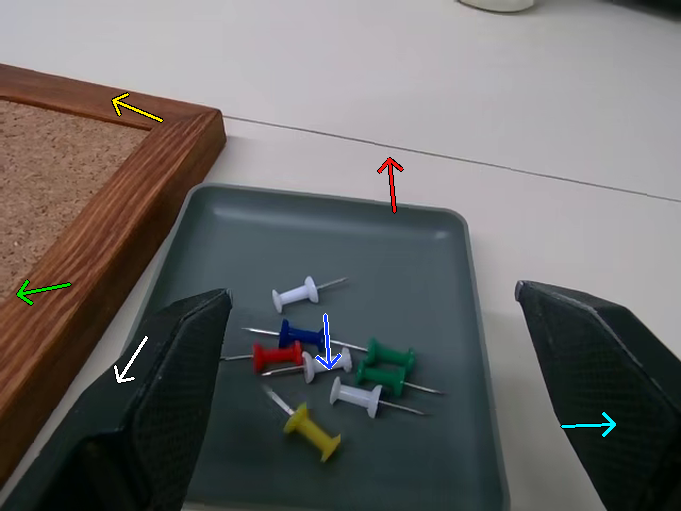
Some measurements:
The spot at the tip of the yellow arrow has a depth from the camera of 0.173 meters.
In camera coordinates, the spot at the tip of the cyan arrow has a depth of 0.067 meters.
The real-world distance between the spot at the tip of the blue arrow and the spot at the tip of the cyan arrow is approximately 0.076 meters.
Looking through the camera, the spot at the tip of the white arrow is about 0.059 meters away.
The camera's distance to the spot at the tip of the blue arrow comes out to 0.126 meters.
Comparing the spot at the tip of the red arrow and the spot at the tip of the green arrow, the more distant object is the spot at the tip of the red arrow.
